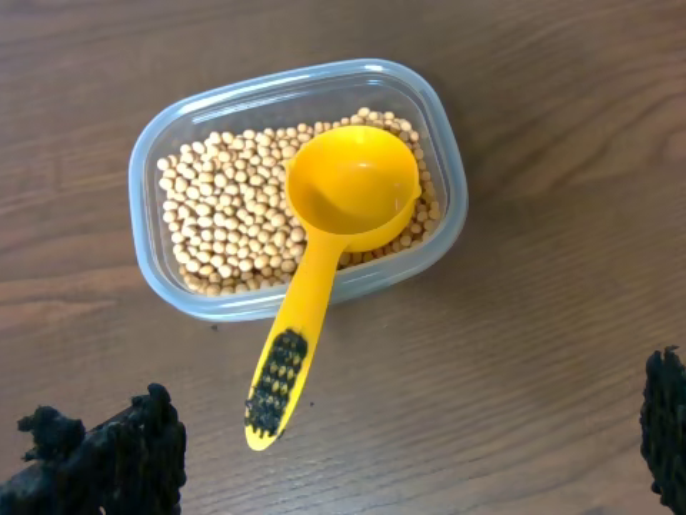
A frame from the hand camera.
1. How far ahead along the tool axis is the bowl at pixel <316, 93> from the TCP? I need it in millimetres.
about 188 millimetres
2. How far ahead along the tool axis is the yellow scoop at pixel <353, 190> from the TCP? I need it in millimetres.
about 164 millimetres
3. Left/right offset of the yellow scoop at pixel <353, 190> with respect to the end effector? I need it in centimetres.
left by 2.3 centimetres
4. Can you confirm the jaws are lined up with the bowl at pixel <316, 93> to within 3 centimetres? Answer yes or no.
no
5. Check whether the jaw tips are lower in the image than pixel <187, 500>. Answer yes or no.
no
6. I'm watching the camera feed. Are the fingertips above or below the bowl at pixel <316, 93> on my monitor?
below
